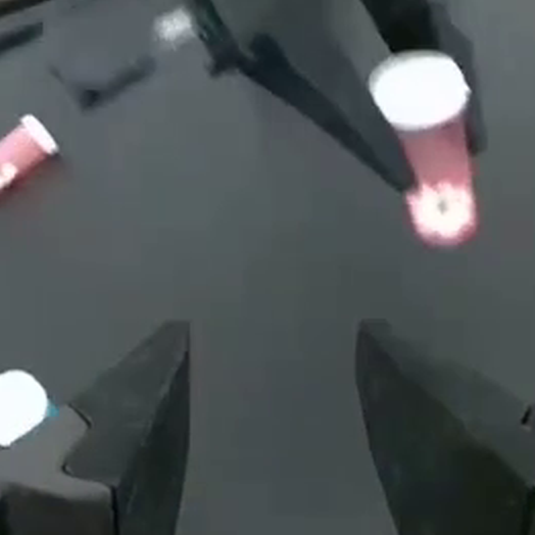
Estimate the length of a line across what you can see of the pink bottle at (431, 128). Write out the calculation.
True size ≈ 6.5 cm
Edges: (407, 52), (466, 237)
Apparent size = √((466 − 407)² + (237 − 52)²) = 194 px
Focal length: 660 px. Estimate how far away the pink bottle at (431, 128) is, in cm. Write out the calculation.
Distance = focal length × true size / apparent size = 660 × 6.5 / 194 = 22.1 cm
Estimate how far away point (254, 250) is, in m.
0.357
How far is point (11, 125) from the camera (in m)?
0.482
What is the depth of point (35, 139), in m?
0.443
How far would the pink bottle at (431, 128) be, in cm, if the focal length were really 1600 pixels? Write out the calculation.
Distance = focal length × true size / apparent size = 1600 × 6.5 / 194 = 53.6 cm
